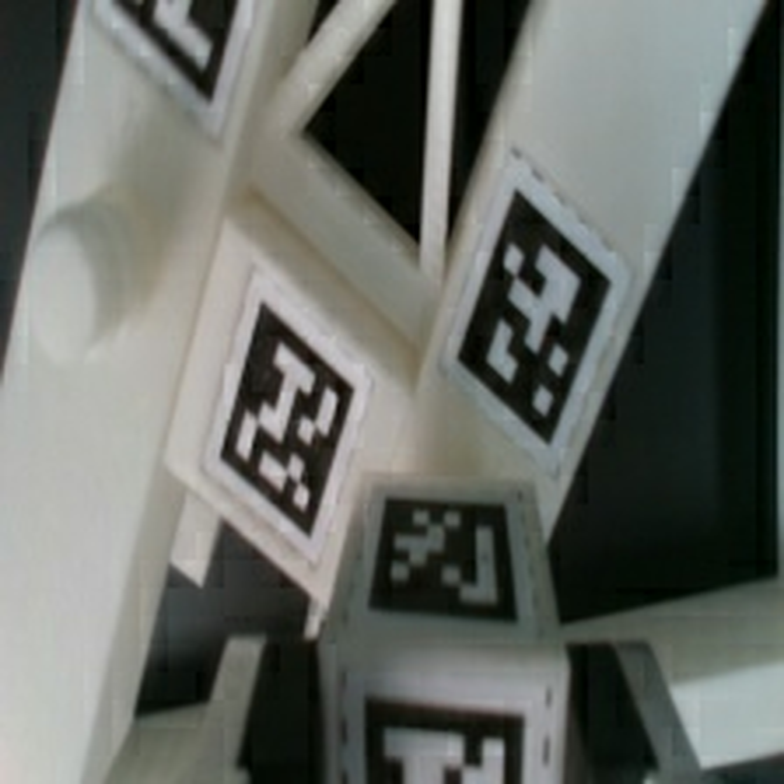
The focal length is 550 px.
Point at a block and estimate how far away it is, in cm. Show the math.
Location: (292, 390)
Endpoints: (188, 371), (394, 439)
Apparent size = √((394 - 188)² + (439 - 371)²) = 217 px
Actual size ≈ 4.1 cm
Distance from the camera = focal length × actual size / apparent size = 550 × 4.1 / 217 = 10.4 cm
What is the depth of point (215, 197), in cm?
10.2
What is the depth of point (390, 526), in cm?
7.9
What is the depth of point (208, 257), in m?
0.104
